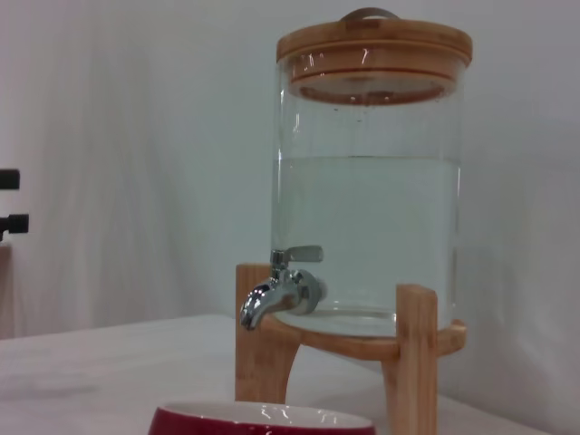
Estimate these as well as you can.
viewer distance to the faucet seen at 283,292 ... 39.5 centimetres
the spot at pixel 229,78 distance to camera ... 88.4 centimetres
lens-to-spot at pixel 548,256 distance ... 48.6 centimetres
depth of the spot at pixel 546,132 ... 48.4 centimetres
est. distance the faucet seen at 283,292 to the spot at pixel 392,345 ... 8.5 centimetres
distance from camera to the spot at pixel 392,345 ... 38.3 centimetres
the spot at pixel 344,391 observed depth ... 59.1 centimetres
